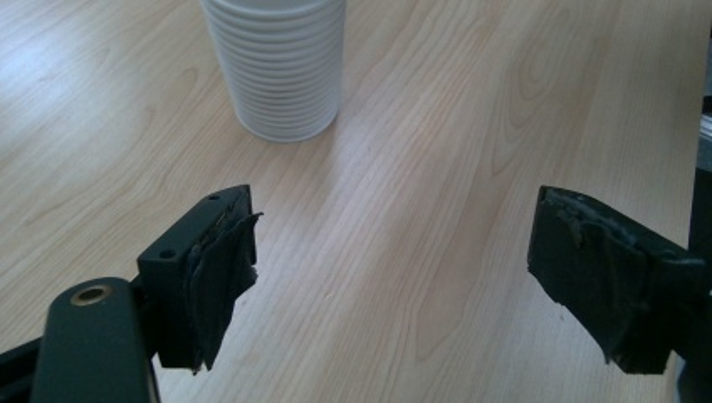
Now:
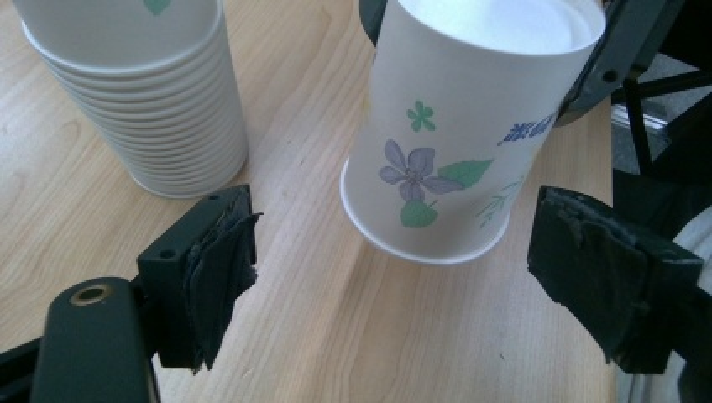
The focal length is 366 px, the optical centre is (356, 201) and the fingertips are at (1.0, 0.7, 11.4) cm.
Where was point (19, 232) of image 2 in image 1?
[148, 155]
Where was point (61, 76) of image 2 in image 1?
[206, 8]
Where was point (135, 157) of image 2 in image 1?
[247, 94]
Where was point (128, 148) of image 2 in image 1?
[243, 85]
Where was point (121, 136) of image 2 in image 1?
[240, 72]
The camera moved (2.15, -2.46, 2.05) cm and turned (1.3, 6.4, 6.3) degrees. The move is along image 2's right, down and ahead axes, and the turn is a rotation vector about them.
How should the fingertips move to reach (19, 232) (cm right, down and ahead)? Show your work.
In image 1: (148, 155)
Lens distortion: small
With the camera's turn undone = (148, 155) rotated by (-1.3, -6.4, -6.3) degrees = (87, 187)
Shift in x = 87 - 19 = 68 px
Pixels from centre = 87 - 356 = -269 px
Depth = (focal length * move right - pixels from centre * move ahead) / shift = (366 * 2.15 - (-269) * 2.05) / 68 = (786.9 - (-551.45)) / 68 = 1338.35 / 68 = 19.7 cm
Right of the camera ≈ -18.3 cm
Down from the camera ≈ 1.7 cm
Offset = (right, down, depth) - fingertips = (-18.3, 1.7, 19.7) - (1.0, 0.7, 11.4) = (-19.3, 1.0, 8.3) cm
Would closing now pinch that exact spot? no
